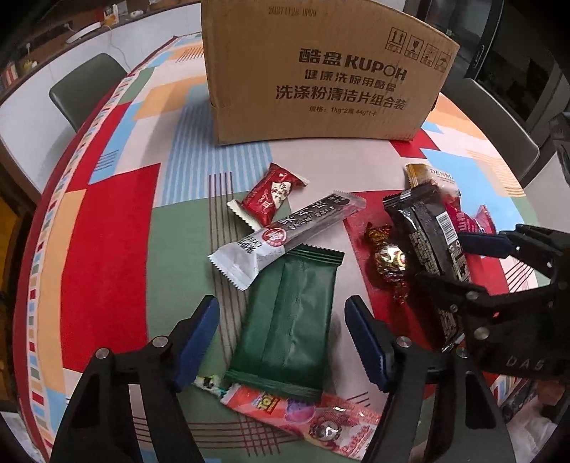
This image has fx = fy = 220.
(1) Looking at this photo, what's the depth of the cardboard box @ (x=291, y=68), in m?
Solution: 0.125
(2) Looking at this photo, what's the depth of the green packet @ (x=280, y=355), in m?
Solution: 0.104
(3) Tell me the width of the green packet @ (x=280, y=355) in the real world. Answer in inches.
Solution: 1.8
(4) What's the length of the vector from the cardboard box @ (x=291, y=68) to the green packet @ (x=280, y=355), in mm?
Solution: 191
